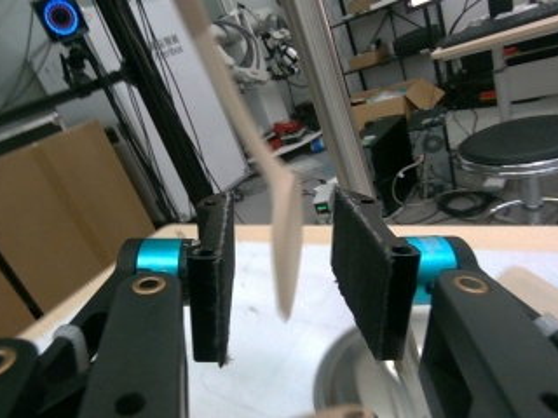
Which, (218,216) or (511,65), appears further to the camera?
(511,65)

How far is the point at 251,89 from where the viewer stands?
293.6cm

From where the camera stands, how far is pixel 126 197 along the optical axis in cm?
204.9

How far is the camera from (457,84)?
8.672 feet

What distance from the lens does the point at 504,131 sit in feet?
3.678

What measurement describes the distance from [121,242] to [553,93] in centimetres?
210.4

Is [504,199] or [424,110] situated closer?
[504,199]

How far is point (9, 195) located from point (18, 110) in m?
0.733

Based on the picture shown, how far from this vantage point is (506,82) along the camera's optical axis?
164.6 centimetres

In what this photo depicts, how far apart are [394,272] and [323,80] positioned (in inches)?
5.44

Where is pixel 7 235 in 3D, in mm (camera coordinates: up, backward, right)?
(-124, -1624, -1243)

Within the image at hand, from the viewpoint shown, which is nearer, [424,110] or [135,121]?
[135,121]

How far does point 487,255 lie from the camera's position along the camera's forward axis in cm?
37.8

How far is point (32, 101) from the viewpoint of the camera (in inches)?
44.58

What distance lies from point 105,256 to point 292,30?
201.5cm

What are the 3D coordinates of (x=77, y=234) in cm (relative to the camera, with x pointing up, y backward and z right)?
(-12.8, -183.6, -102.3)

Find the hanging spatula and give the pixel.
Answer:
(283, 230)

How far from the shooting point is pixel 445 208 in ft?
5.351
